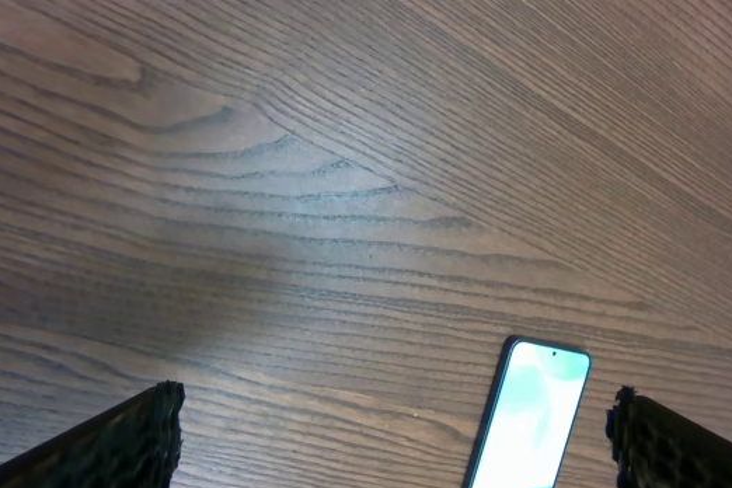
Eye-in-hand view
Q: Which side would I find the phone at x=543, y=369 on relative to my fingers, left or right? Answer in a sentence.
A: Relative to the end effector, the phone at x=543, y=369 falls on the right.
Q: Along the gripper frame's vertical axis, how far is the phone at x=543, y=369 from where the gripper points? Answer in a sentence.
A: The up/down move of the end effector in its own frame that lines it up with the phone at x=543, y=369 is 13.3 centimetres down.
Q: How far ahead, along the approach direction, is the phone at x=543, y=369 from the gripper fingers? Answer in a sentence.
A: The remaining forward travel before the fingers are even with the phone at x=543, y=369 is 17.1 centimetres.
